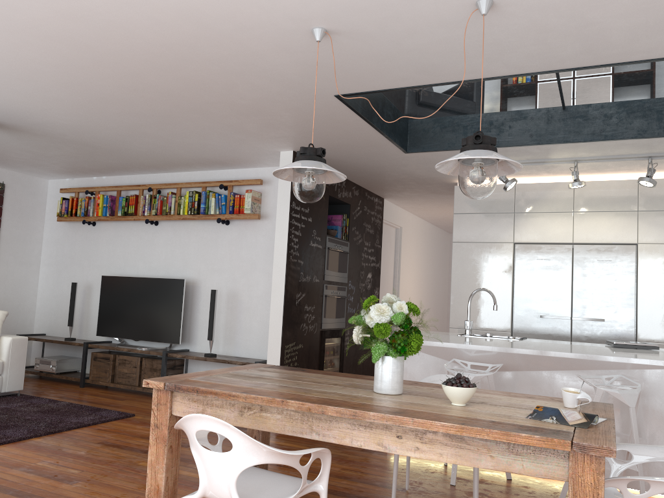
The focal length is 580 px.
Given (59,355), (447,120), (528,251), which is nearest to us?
(447,120)

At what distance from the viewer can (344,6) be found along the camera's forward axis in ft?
8.84

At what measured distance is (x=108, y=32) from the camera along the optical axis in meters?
3.11

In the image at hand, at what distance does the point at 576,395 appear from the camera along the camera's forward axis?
2.42 meters

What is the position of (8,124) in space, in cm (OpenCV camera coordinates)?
(-283, -109, 502)

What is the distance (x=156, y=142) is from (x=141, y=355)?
2.52 metres

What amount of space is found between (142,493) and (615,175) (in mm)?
5010

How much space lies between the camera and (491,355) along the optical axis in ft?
13.3

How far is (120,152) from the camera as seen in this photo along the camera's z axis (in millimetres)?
5822

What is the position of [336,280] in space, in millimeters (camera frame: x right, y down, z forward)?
(53, 343, 6263)

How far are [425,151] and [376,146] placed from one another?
17.6 inches

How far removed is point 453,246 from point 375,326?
3832 mm

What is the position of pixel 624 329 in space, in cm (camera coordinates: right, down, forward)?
(275, 76, 541)

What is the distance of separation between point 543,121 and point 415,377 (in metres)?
2.34

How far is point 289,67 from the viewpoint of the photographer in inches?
135

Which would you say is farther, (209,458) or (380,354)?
(380,354)

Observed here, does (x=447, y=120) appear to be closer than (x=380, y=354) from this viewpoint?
No

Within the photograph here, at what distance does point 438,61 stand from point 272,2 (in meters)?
1.05

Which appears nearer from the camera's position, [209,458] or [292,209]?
[209,458]

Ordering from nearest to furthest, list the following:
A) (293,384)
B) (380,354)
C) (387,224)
(380,354) → (293,384) → (387,224)

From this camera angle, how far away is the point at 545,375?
13.0 feet

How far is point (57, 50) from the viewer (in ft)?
11.1

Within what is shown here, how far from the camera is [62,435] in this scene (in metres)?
4.36
